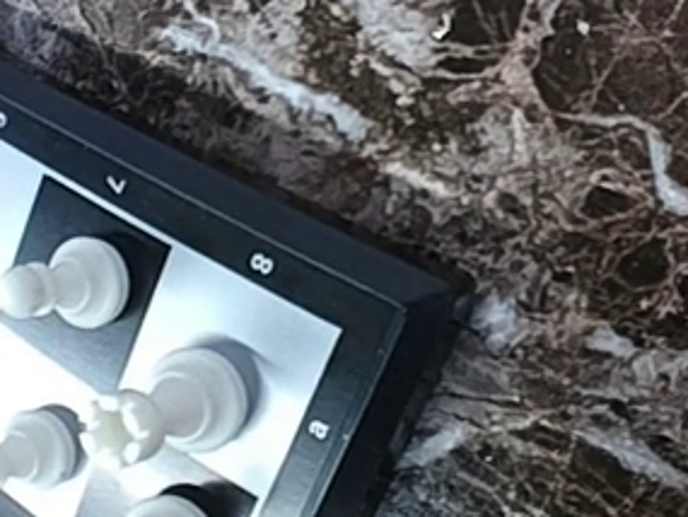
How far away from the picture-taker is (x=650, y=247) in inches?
5.05

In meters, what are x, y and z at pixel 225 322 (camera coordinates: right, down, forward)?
(-0.019, 0.011, 0.135)

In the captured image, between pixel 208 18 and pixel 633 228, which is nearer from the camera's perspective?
pixel 633 228

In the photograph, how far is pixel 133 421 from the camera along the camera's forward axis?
111mm

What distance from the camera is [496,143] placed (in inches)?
5.35

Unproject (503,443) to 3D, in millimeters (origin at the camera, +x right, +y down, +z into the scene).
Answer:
(27, 32, 138)

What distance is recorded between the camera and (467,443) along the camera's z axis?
0.459 feet

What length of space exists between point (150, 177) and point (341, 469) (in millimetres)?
58

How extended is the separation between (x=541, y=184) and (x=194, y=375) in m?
0.06

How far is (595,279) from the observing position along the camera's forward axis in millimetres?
131

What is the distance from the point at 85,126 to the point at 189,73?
0.02 meters

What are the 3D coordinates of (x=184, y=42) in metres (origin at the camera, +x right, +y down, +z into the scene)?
(-0.031, -0.042, 0.155)

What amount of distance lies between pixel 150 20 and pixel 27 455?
87 mm

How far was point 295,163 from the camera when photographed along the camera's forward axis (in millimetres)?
148

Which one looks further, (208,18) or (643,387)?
(208,18)

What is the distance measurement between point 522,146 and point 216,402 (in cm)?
6.5

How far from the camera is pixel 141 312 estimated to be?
14.1 cm

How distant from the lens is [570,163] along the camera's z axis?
0.432ft

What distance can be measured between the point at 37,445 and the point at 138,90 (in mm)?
71

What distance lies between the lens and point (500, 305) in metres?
0.14
